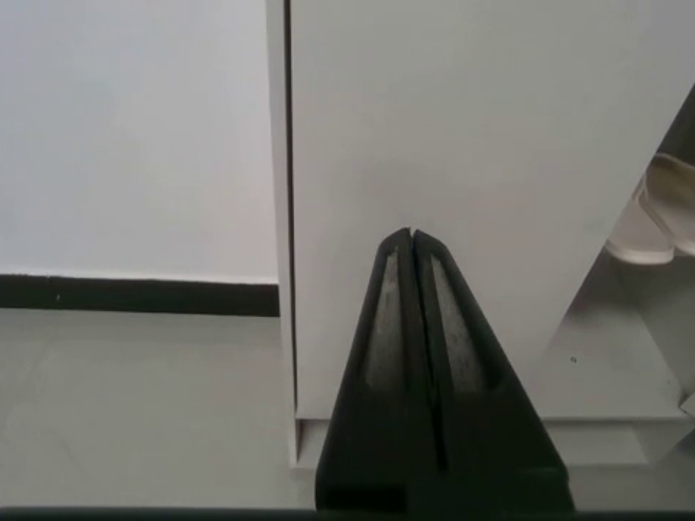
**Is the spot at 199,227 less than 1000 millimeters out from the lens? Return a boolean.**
True

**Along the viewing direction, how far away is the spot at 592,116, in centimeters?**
It's roughly 28.2 centimeters from the lens.

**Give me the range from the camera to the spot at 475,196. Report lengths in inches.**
The spot at 475,196 sits about 12.5 inches away.

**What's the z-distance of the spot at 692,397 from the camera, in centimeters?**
The depth is 55.2 centimeters.

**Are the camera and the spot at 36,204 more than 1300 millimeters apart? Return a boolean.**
False

